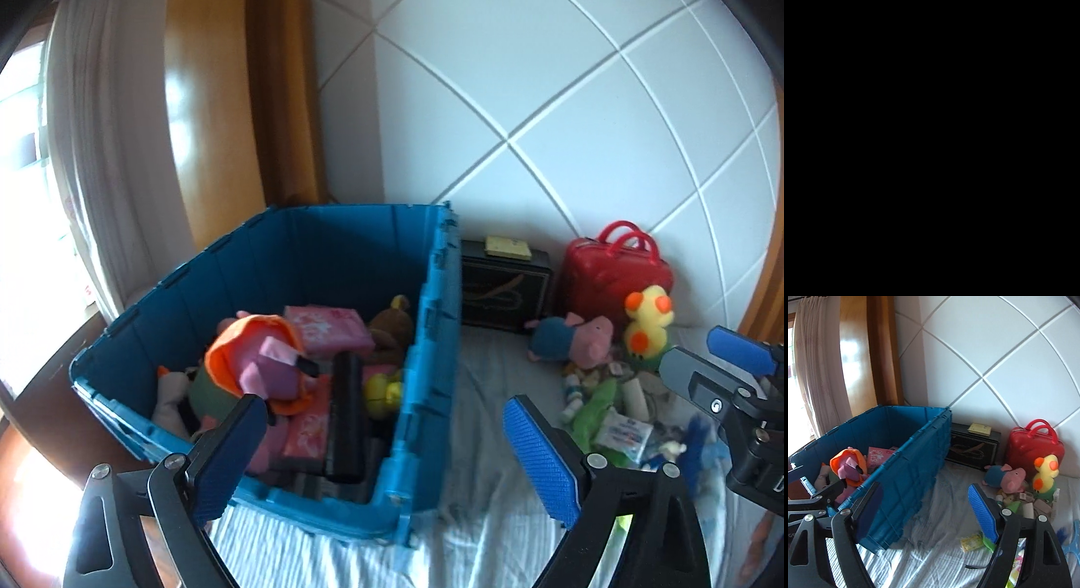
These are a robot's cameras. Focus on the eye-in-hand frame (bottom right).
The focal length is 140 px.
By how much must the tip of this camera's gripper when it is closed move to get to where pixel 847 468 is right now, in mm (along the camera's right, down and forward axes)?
(-230, 29, 193)

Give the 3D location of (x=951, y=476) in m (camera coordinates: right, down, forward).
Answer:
(0.082, 0.161, 0.622)

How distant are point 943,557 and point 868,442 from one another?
1.946 ft

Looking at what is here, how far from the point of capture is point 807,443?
0.97 m

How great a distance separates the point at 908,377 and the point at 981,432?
1.610 ft

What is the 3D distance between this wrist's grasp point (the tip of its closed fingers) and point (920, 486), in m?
0.26

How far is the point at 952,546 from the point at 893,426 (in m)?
0.63

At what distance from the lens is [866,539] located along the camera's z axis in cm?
19.5

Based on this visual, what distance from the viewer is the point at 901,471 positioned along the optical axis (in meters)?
0.28

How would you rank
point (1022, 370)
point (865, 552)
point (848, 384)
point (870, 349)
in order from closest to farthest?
point (865, 552)
point (1022, 370)
point (870, 349)
point (848, 384)

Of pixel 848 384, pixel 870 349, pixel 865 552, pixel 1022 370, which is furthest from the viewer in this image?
pixel 848 384

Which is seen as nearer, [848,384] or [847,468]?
[847,468]

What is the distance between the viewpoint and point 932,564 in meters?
0.29

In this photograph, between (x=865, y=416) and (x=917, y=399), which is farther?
(x=917, y=399)

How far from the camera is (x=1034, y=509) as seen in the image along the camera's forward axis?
40.8 centimetres

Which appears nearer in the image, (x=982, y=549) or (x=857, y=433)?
(x=982, y=549)

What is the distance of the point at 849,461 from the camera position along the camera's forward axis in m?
0.32

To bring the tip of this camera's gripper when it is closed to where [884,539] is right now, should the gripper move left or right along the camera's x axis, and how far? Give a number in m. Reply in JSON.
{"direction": "left", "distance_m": 0.104}

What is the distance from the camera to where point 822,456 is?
39.9 centimetres

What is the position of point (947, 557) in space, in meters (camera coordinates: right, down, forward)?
(0.048, 0.347, 0.309)

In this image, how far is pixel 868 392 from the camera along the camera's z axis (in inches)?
26.94

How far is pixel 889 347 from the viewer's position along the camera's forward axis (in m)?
0.55

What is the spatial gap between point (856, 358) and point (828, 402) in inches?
31.74

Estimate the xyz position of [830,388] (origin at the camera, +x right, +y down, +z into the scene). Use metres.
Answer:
(-1.072, -0.587, 1.071)

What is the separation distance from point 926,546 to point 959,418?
1.989 feet

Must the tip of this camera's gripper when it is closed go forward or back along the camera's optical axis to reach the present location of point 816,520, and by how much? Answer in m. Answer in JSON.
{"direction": "back", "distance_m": 0.063}

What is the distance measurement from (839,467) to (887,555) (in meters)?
0.32
